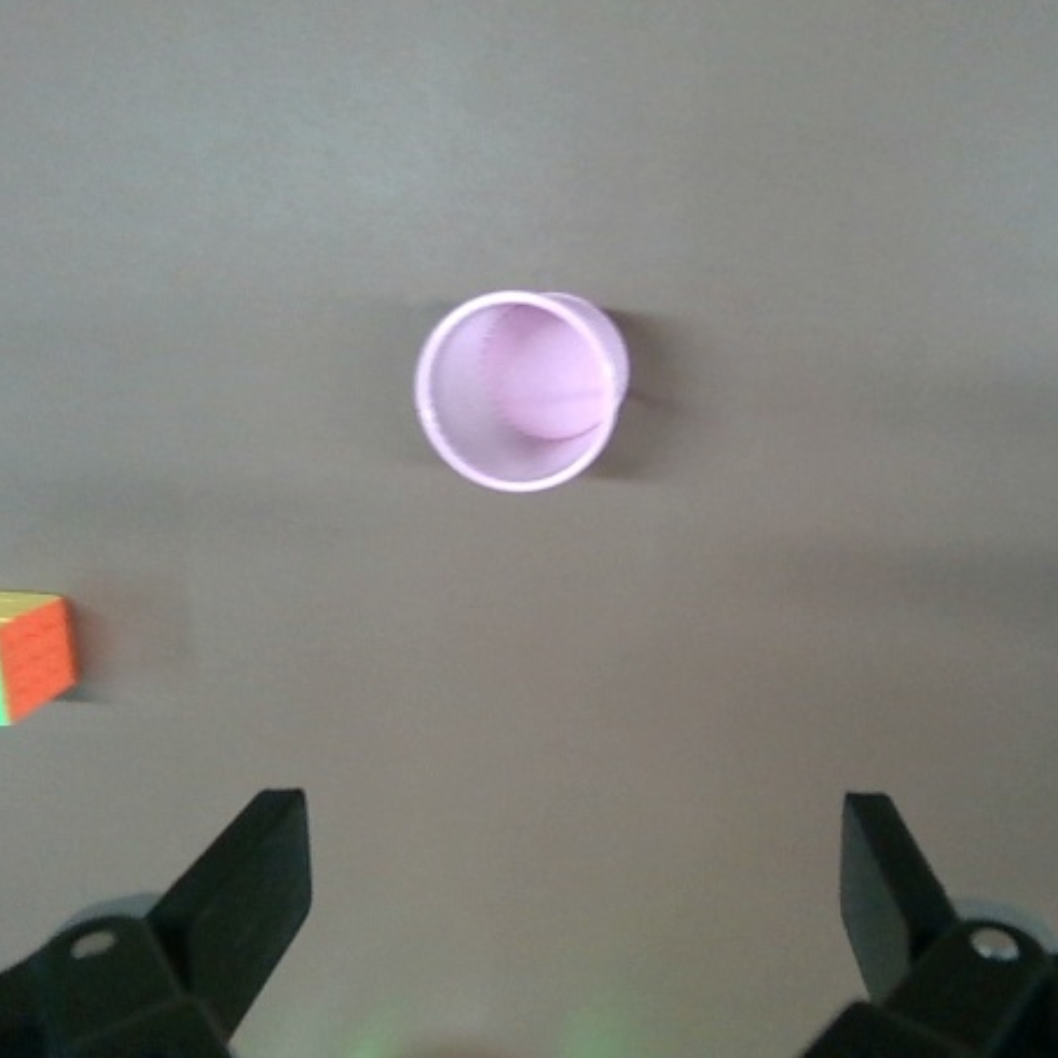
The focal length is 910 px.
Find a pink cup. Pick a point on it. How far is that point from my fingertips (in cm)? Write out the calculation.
Where the fingertips would meet: pixel (576, 849), depth ≈ 16.4 cm
Pink cup: pixel (520, 380), depth ≈ 49.9 cm
Forward = object depth - fingertip depth = 49.9 - 16.4 = 33.5 cm
Right of the fingertips ≈ -5.2 cm
Down from the fingertips ≈ -13.1 cm
Distance = sqrt(forward^2 + right^2 + down^2) = sqrt(33.5^2 + (-5.2)^2 + (-13.1)^2) = 36.3 cm
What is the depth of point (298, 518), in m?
0.53
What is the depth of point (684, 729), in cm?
54.6
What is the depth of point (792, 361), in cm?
48.5
